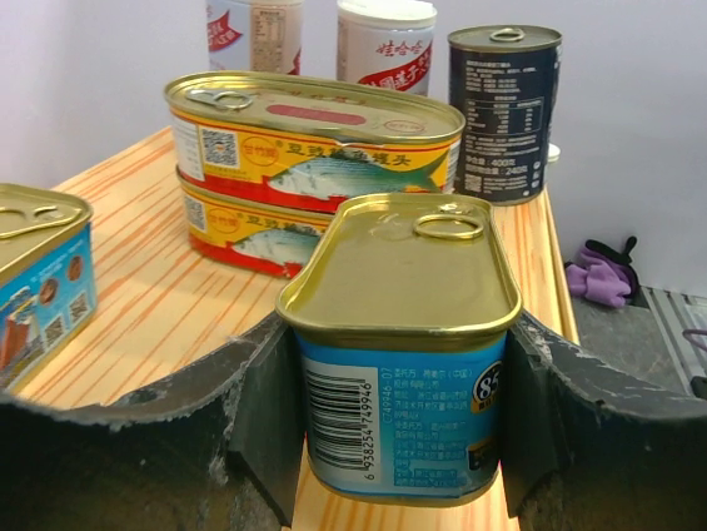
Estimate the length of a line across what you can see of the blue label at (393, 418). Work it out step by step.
Actual size ~ 4.2 cm
Edges: (308, 418), (497, 418)
Size in pixels = 497 - 308 = 189 px
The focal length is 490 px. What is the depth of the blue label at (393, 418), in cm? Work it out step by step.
Depth = focal length * actual size / size in pixels = 490 * 4.2 / 189 = 10.9 cm
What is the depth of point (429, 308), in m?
0.106
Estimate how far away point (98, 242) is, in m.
0.254
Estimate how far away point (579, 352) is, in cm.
9.4
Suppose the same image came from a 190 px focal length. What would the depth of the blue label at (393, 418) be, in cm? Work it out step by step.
Depth = focal length * actual size / size in pixels = 190 * 4.2 / 189 = 4.2 cm
